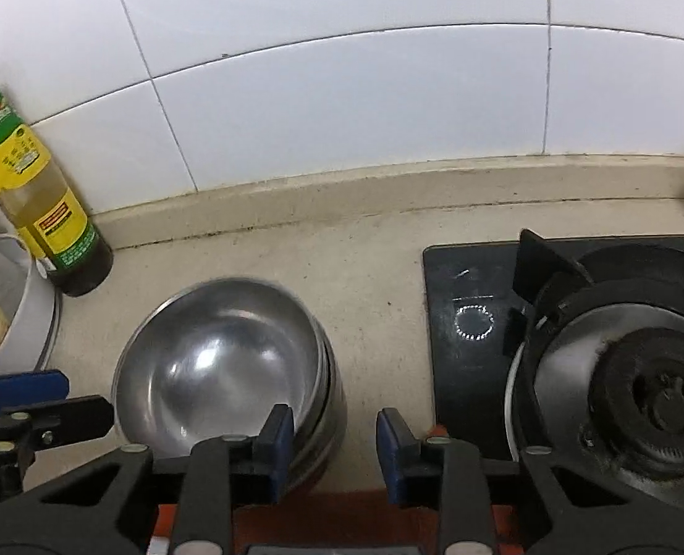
the black gas stove seen at <644, 394> camera depth ... 22.5 cm.
point <414, 259> camera depth ... 37.4 cm.
point <671, 289> camera depth ... 26.9 cm.
point <502, 152> camera depth ... 38.5 cm.
point <418, 345> camera depth ... 31.6 cm.
point <447, 36> camera depth ... 31.4 cm.
depth at point <171, 68> ... 33.6 cm.
